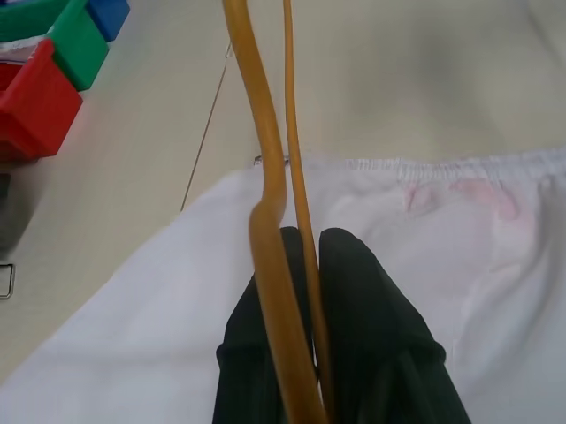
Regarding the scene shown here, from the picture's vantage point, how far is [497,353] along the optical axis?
0.177m

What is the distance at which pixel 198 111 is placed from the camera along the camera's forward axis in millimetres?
378

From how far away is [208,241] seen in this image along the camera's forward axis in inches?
9.75

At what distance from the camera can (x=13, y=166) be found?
0.403 m

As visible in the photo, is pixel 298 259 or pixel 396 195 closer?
pixel 298 259

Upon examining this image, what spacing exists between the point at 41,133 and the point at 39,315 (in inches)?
8.36

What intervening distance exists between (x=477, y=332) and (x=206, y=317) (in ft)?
0.515

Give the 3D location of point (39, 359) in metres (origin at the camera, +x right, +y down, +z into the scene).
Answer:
(-0.170, 0.102, 0.240)

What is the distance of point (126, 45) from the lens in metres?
0.514

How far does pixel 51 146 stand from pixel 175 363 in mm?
316

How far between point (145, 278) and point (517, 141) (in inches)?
11.50

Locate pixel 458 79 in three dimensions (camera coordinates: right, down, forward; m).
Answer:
(0.158, -0.122, 0.312)

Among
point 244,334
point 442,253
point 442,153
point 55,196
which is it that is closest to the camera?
point 244,334

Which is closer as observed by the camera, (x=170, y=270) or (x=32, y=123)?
(x=170, y=270)

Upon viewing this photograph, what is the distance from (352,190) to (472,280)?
9.5 centimetres

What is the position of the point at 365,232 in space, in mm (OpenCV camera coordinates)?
(54, 12, 230)

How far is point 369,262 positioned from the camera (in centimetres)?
7.4

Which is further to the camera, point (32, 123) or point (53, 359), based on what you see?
point (32, 123)

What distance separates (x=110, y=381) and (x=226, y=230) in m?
0.120

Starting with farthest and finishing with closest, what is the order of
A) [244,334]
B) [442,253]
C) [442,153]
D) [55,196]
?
[55,196] > [442,153] > [442,253] > [244,334]

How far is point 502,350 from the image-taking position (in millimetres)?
178

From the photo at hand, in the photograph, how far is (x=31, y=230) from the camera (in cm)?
33.5

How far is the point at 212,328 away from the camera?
0.714ft
